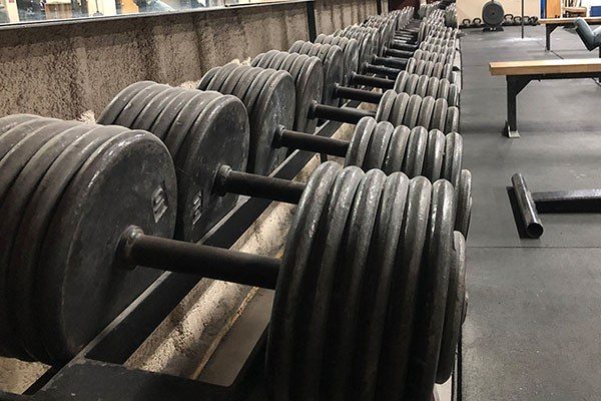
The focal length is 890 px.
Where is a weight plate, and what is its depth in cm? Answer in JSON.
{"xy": [40, 228], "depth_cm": 72.6}
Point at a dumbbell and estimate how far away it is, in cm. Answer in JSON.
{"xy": [236, 150], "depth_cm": 101.4}
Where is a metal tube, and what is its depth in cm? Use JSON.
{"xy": [198, 259], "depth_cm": 80.7}
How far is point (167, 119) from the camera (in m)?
0.910
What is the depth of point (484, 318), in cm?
123.1
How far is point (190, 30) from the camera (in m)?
1.236
